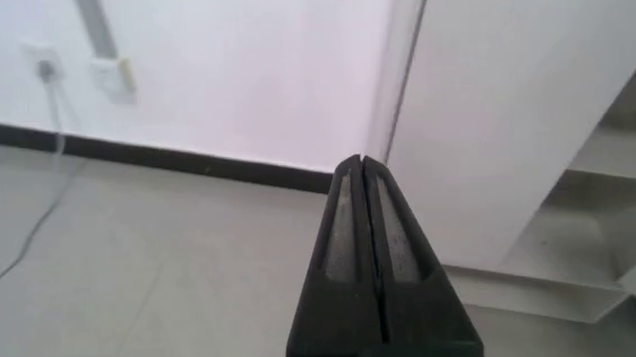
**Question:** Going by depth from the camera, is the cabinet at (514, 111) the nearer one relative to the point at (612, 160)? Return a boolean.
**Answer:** true

